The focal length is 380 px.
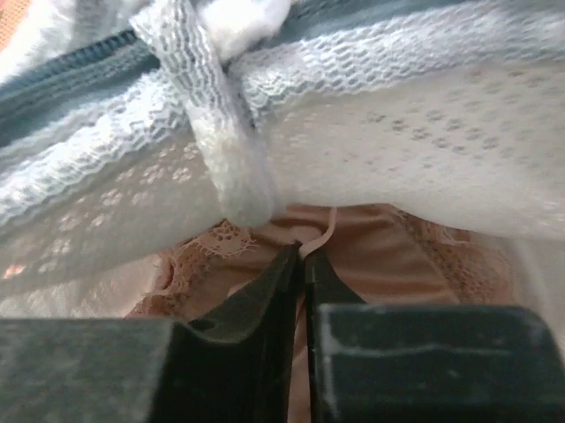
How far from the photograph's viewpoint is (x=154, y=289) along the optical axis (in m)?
0.14

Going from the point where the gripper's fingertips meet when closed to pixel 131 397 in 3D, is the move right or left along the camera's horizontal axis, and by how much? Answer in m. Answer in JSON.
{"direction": "left", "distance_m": 0.020}

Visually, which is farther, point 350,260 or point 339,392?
point 350,260

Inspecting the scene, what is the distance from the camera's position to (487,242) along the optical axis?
0.398 feet

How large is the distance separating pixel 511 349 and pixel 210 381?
29mm

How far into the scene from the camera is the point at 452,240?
4.97 inches

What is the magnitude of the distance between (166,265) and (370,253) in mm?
72

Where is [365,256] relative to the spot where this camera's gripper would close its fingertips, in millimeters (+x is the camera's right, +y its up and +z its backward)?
(22, 2, 15)

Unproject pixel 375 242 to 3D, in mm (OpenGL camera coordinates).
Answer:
(33, -11, -133)

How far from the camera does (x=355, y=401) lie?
0.03m

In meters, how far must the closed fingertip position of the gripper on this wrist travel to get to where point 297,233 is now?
0.01

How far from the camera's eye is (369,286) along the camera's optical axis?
0.433 ft

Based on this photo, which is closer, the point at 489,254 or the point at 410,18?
the point at 410,18

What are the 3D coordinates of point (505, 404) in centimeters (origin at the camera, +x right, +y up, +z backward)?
(1.7, -1.5, -2.8)

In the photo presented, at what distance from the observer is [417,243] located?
0.427ft

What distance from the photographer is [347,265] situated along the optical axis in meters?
0.14

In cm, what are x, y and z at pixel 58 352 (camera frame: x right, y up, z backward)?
(-1.9, -1.2, -3.4)

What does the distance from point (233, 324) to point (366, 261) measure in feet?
0.23

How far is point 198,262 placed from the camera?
0.14 metres

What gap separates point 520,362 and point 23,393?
4.0cm

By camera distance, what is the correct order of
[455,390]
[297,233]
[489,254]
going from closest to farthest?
1. [455,390]
2. [489,254]
3. [297,233]

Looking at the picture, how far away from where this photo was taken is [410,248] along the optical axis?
0.429 ft

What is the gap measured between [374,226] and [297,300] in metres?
0.05

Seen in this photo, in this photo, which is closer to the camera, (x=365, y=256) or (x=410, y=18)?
(x=410, y=18)

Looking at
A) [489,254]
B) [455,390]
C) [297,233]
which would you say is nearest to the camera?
[455,390]

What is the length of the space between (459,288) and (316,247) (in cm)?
5.1
